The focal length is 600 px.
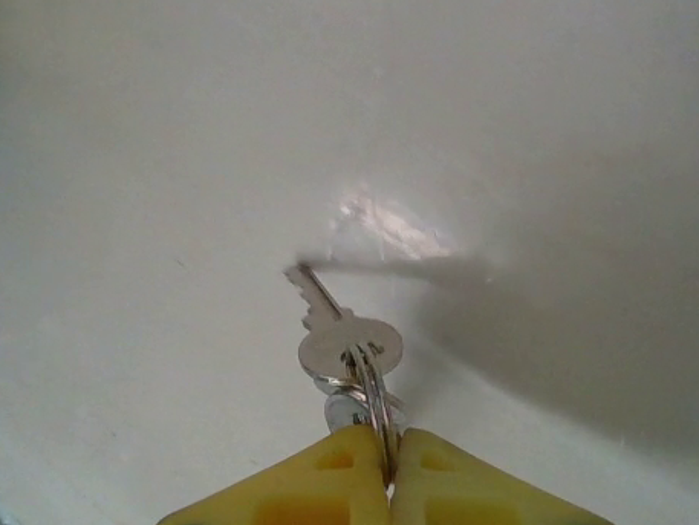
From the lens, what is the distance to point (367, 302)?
0.389ft

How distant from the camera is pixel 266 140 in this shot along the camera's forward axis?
0.394ft

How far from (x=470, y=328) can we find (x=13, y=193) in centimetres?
14.4

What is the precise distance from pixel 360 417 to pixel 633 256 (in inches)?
2.03

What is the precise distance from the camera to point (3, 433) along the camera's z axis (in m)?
0.236

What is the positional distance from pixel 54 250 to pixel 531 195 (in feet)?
0.461

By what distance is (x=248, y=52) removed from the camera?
0.116 m

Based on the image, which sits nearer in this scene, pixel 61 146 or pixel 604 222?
pixel 604 222

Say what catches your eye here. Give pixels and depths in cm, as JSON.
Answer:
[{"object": "thin silvery key", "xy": [347, 340], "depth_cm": 10.8}]

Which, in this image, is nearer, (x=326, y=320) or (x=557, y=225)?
(x=557, y=225)

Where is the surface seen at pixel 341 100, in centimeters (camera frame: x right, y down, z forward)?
(-0.1, -2.9, 10.8)

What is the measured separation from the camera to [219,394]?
15.4 centimetres

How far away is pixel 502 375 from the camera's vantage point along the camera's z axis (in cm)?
10.7

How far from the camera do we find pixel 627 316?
9.1 cm

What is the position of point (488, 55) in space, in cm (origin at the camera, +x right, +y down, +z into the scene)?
(2.1, -3.2, 9.1)

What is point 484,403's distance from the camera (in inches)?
4.35

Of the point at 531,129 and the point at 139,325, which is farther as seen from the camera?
the point at 139,325
